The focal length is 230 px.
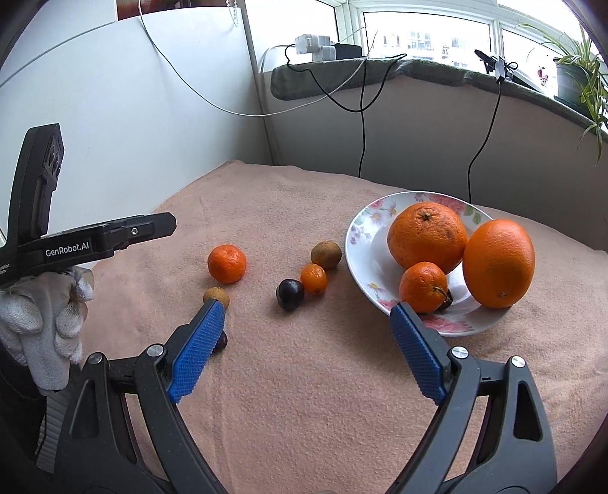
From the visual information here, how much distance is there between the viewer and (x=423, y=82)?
0.306m

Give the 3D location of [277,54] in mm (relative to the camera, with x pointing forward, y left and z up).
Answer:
(469, 75, 485)

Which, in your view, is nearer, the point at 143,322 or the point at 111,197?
the point at 143,322

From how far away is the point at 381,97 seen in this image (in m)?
0.365

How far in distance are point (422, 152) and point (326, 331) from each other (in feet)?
1.257

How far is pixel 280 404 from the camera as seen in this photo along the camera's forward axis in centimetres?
13.5

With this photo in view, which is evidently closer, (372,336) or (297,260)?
(372,336)

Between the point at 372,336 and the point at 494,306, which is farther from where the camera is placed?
the point at 372,336

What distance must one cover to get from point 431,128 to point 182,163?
1.574 ft

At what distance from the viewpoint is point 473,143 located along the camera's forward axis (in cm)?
31.9

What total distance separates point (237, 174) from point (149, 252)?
0.736ft

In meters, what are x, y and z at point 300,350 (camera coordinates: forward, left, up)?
(0.167, 0.004, -0.086)

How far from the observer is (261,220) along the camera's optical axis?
1.015 feet

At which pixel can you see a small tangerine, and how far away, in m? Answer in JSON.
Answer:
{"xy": [423, 287], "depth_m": 0.143}

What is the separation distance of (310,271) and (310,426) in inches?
5.12

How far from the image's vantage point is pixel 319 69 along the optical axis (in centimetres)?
38.9

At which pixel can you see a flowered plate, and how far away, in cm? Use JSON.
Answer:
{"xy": [367, 243], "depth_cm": 21.9}

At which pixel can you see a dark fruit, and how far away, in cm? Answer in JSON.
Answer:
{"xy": [290, 294], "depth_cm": 19.0}

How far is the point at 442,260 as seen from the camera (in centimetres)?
16.1

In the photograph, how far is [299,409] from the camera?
0.429ft
